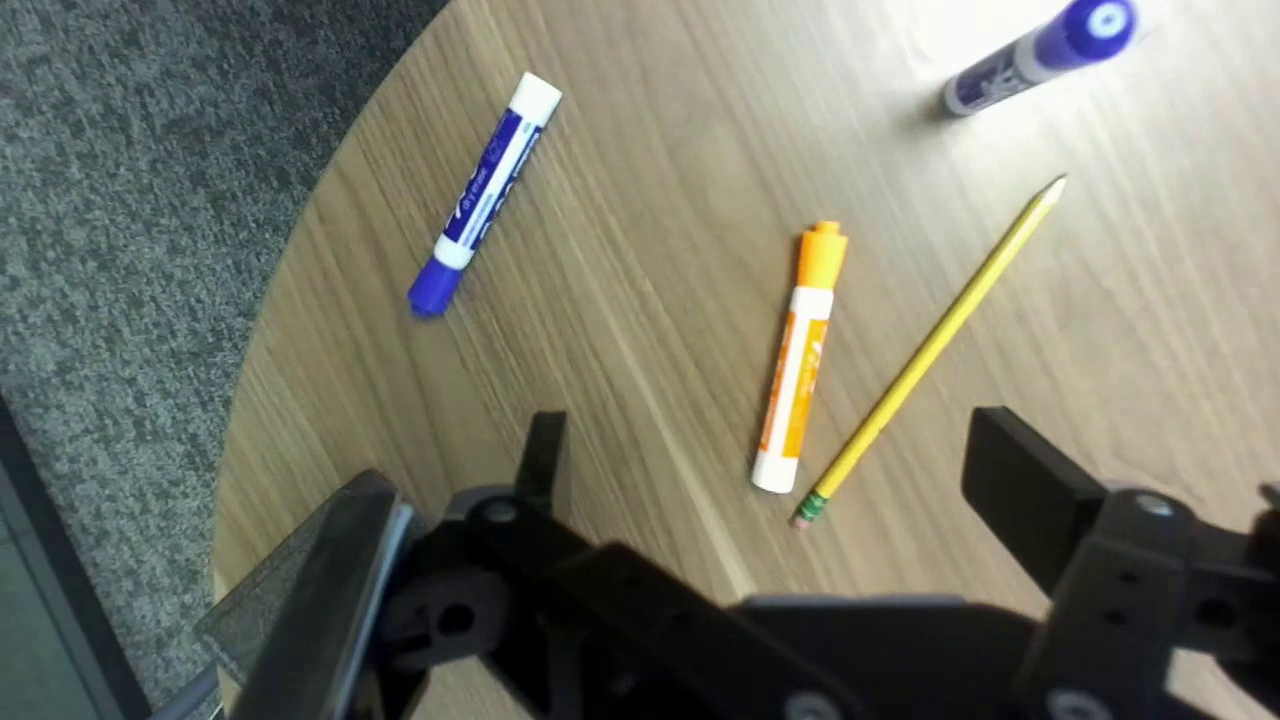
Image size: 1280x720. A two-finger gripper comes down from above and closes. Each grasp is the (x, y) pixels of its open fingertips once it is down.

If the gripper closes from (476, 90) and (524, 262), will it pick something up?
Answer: Yes

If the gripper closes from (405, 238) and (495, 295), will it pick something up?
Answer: Yes

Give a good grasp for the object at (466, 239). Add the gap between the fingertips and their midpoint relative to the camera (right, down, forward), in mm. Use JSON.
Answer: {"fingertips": [[452, 181], [520, 225]], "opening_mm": 38, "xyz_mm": [-72, -74, 340]}

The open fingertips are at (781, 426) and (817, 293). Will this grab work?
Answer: No

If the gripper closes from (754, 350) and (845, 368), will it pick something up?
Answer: Yes

